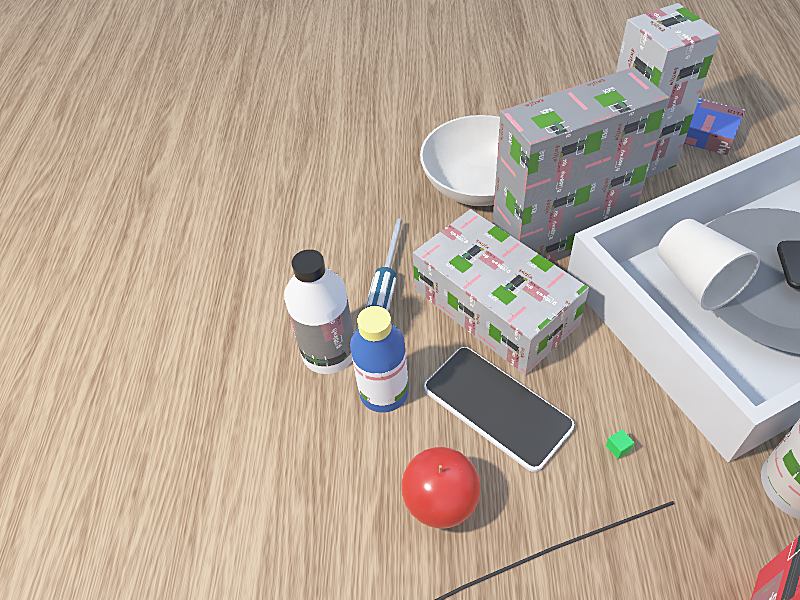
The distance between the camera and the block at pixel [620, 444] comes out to 26 in.
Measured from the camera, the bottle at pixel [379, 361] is 25 in away.
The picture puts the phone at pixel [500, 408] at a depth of 28 in.
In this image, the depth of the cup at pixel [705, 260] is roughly 28 in.
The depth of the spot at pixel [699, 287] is 28 in.
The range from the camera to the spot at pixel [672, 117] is 33 in.
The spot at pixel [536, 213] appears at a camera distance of 29 in.
